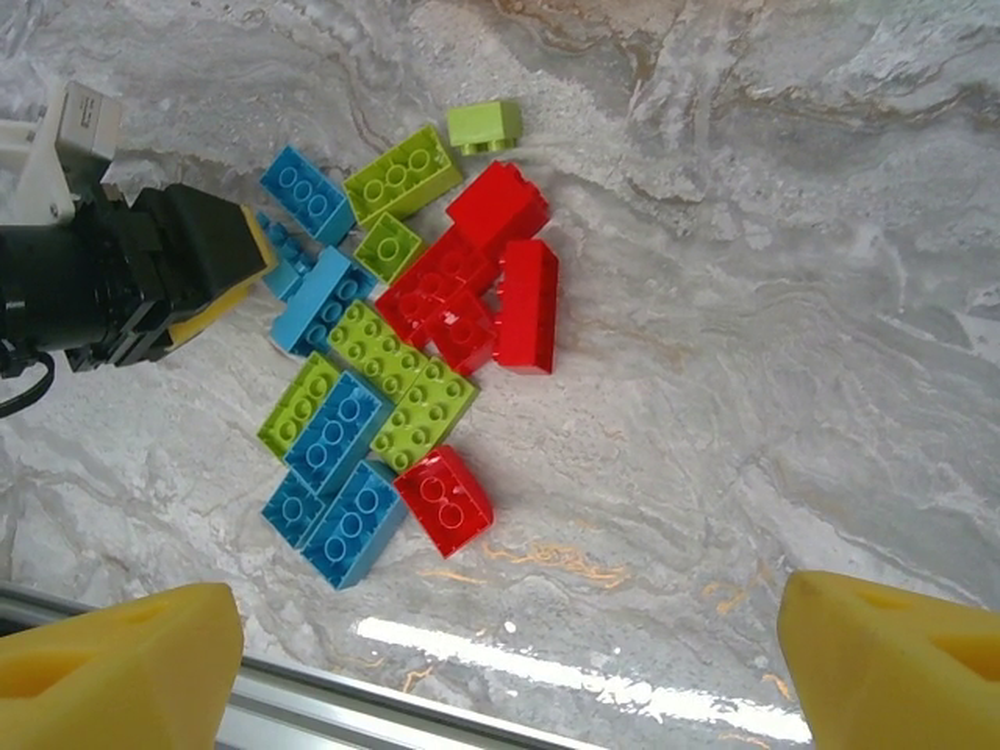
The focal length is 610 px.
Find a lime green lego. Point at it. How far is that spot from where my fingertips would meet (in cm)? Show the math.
Where the fingertips would meet: at (509, 606), depth: about 9.3 cm
Lime green lego: at (414, 172), depth: about 34.4 cm
Ahead = object depth - fingertip depth = 34.4 - 9.3 = 25.1 cm
Right of the fingertips: about -5.0 cm
Down from the fingertips: about -15.0 cm
Straight-line distance = sqrt(ahead^2 + right^2 + down^2) = sqrt(25.1^2 + (-5.0)^2 + (-15.0)^2) = 29.7 cm
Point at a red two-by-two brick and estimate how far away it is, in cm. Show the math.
Location: (439, 488)
Edge pixels: (419, 461), (473, 536)
Span in pixels = sqrt((473 - 419)^2 + (536 - 461)^2) = 92 px
Actual span: about 4.7 cm
Depth = focal length * actual span / span in pixels = 610 * 4.7 / 92 = 31.2 cm
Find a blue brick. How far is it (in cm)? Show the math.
Location: (346, 542)
Edge pixels: (330, 506), (385, 545)
Span in pixels = sqrt((385 - 330)^2 + (545 - 506)^2) = 67 px
Actual span: about 3.6 cm
Depth = focal length * actual span / span in pixels = 610 * 3.6 / 67 = 32.8 cm
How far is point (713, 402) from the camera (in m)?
0.291
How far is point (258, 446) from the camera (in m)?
0.380
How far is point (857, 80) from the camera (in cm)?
29.0
